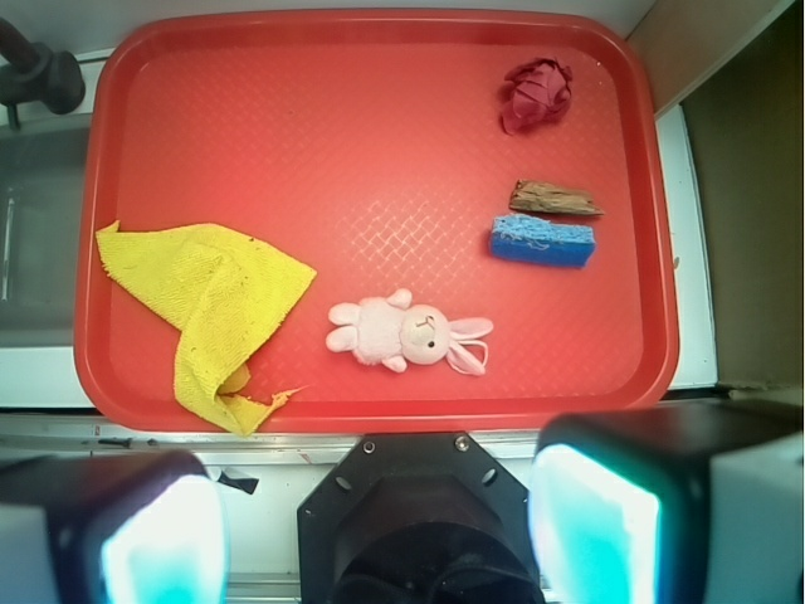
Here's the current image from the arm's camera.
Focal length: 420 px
The estimated width of the blue sponge block @ (x=541, y=240) is 2.9 centimeters.
Along its longest axis, the blue sponge block @ (x=541, y=240) measures 7.1 centimeters.
The distance of the yellow cloth @ (x=208, y=303) from the pink plush bunny @ (x=405, y=332) is about 12.8 centimeters.
From the lens, the tray @ (x=379, y=151) is about 29.4 centimeters away.
